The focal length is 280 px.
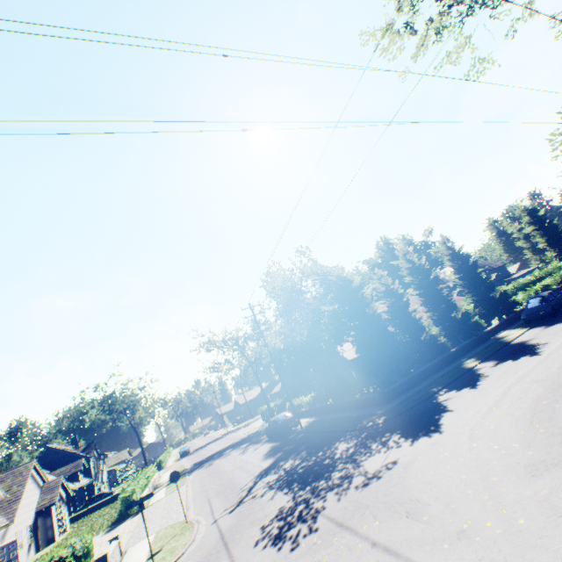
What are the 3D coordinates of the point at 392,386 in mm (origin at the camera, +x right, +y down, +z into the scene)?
(7502, 7090, 18828)

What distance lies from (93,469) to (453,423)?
58.4 meters

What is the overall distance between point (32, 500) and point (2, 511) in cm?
377

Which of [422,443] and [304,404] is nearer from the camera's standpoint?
[422,443]

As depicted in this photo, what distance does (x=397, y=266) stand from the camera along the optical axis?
2990 inches

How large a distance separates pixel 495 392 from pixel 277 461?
12.4 m

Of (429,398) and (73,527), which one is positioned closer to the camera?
(429,398)

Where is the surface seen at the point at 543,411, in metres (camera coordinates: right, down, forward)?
(7.74, 3.85, 8.30)

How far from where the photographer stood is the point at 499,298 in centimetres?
2691

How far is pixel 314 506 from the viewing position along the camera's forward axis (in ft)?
30.2

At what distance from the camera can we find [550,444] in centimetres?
666

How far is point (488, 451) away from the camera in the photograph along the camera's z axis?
758 cm

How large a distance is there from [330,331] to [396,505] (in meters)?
17.5

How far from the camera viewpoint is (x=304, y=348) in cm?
2420

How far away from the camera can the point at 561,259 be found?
5566 cm

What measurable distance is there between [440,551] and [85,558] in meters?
14.5

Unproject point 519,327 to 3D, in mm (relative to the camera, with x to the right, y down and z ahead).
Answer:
(18772, 3699, 22125)

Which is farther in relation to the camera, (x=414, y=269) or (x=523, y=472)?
(x=414, y=269)

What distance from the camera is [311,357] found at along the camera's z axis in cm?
2541

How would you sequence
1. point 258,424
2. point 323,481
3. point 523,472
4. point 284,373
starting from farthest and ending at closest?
point 284,373 > point 258,424 > point 323,481 > point 523,472

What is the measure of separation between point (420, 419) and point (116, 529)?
22.1 meters

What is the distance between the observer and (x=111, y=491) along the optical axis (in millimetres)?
39344

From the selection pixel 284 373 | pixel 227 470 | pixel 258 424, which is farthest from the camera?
pixel 284 373
